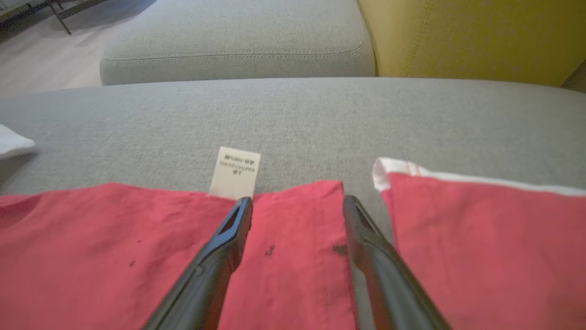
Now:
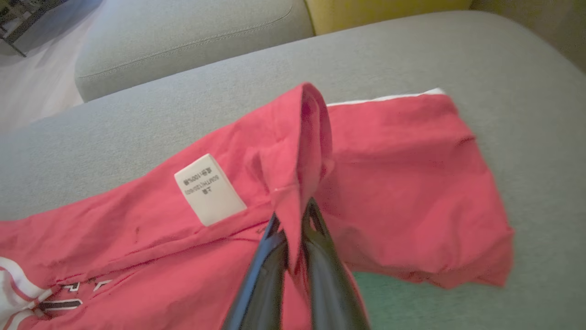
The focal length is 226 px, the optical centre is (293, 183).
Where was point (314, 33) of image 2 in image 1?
[377, 74]
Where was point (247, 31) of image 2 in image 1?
[307, 55]
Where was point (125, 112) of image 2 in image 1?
[139, 108]
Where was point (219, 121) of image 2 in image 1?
[265, 154]
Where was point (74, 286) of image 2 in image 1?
out of view
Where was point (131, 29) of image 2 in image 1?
[179, 24]
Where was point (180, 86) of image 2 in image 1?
[219, 94]
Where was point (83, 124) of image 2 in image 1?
[80, 110]
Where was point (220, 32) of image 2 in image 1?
[277, 50]
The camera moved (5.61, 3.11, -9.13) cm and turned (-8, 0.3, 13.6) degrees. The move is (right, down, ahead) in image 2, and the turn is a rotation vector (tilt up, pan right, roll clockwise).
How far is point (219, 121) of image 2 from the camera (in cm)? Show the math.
In image 1: (265, 154)
Lens distortion: small
Corrected for the turn = (265, 154) rotated by (8, -0.3, -13.6) degrees = (253, 129)
Parallax in x = 253 - 219 = 34 px
Pixels from centre = 253 - 293 = -40 px
Depth = (focal length * move right - pixels from centre * move ahead) / parallax = (226 * 5.61 - (-40) * (-9.13)) / 34 = (1267.86 - 365.2) / 34 = 902.66 / 34 = 26.5 cm
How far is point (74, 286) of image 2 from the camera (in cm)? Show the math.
In image 1: out of view, so can't triangulate
Depth: about 16.8 cm
